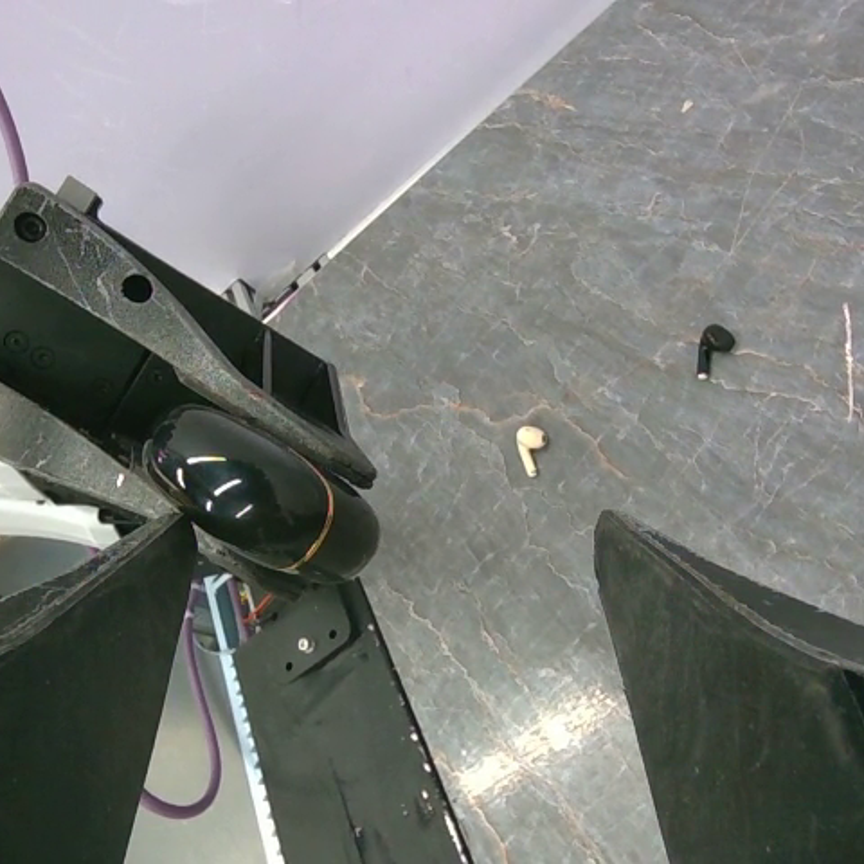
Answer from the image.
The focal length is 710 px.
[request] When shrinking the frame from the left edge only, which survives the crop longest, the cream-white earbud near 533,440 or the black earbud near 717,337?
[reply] the black earbud
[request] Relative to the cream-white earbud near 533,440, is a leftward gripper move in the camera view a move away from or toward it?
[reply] away from
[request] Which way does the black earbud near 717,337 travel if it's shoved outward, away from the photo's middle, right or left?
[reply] right
